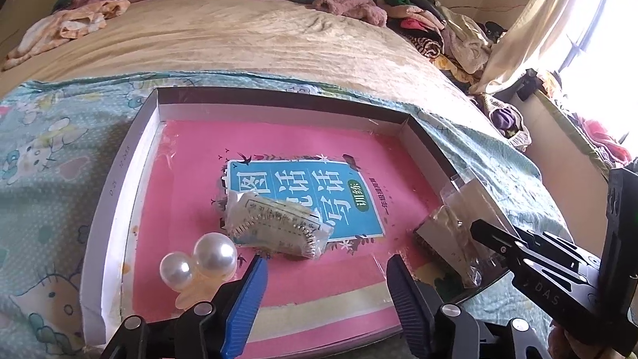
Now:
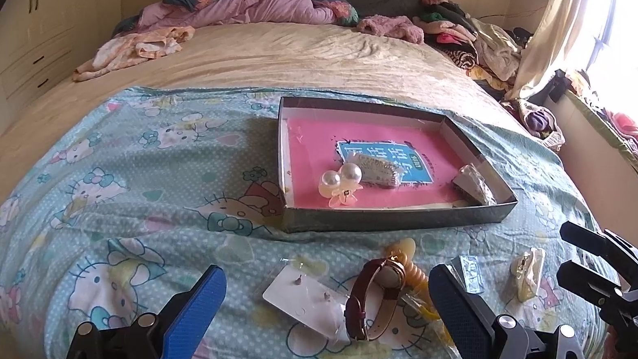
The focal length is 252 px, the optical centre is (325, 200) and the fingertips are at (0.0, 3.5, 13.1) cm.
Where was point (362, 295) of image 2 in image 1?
out of view
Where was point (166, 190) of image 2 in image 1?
[9, 251]
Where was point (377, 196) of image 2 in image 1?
[278, 278]
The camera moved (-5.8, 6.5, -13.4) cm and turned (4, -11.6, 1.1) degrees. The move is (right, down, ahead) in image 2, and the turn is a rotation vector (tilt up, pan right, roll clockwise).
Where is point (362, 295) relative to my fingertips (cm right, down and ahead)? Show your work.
In image 1: out of view, so can't triangulate
Depth by eye ≈ 17.7 cm
Right of the camera ≈ 2.7 cm
Down from the camera ≈ 7.1 cm
Offset = (right, down, depth) - fingertips = (2.7, 7.1, 17.7) - (0.0, 3.5, 13.1) = (2.7, 3.6, 4.6) cm
Between the fingers? no
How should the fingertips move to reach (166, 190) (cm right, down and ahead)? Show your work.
In image 1: (9, 251)
Lens distortion: too large to triangulate
Depth by eye ≈ 24.9 cm
Right of the camera ≈ -18.3 cm
Down from the camera ≈ -1.1 cm
Offset = (right, down, depth) - fingertips = (-18.3, -1.1, 24.9) - (0.0, 3.5, 13.1) = (-18.3, -4.6, 11.8) cm
Between the fingers? no
